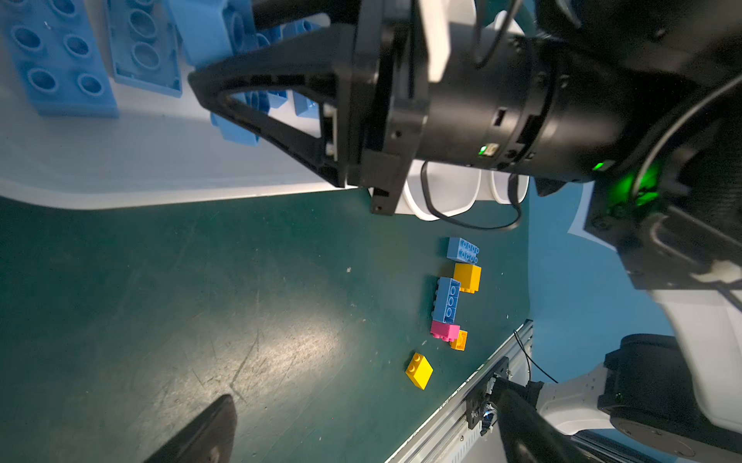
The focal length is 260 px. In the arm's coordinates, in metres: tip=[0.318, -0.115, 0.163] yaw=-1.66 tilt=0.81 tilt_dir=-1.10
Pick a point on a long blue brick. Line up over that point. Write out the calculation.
Long blue brick: pixel (447, 299)
Spot straight below the gripper: (233, 307)
Offset right in the image ≈ 0.291 m
Offset up in the image ≈ -0.041 m, after correcting for the viewing angle (in raw pixels, the point is above the landing spot)
Image right, in the arm's axes = (cos(yaw), sin(yaw)) = (cos(-1.66), sin(-1.66)) = (-0.089, -0.996)
Image up, in the arm's axes = (-sin(yaw), cos(yaw)) = (0.996, -0.089)
Move = offset right × image right + offset up × image up = 0.291 × (-0.089, -0.996) + (-0.041) × (0.996, -0.089) = (-0.067, -0.286) m
Target = tip + move = (0.318, -0.115) + (-0.067, -0.286) = (0.251, -0.401) m
Distance to move = √((-0.067)² + (-0.286)²) = 0.294 m
Already lined up (within 0.02 m)? 0.294 ≥ 0.02, so no
